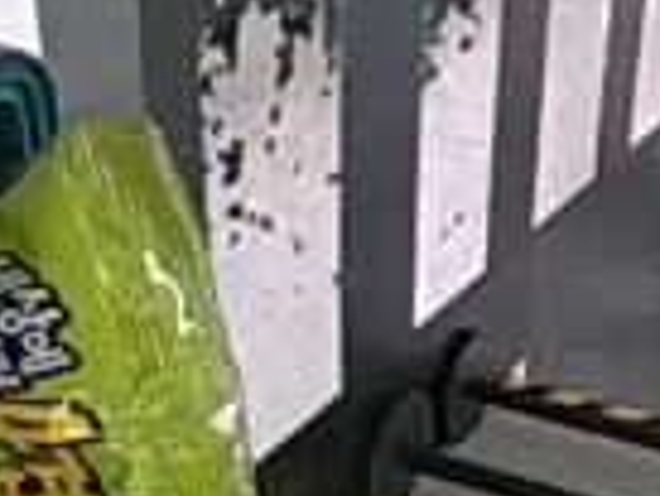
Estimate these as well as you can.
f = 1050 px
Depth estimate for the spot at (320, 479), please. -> Close to 239.3 centimeters.
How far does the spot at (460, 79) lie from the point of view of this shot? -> 252.6 centimeters.
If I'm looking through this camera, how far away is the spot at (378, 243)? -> Estimated at 237.5 centimeters.
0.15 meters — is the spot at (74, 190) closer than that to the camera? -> no
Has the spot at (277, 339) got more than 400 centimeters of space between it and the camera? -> no
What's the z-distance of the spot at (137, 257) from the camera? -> Maybe 20.8 centimeters.
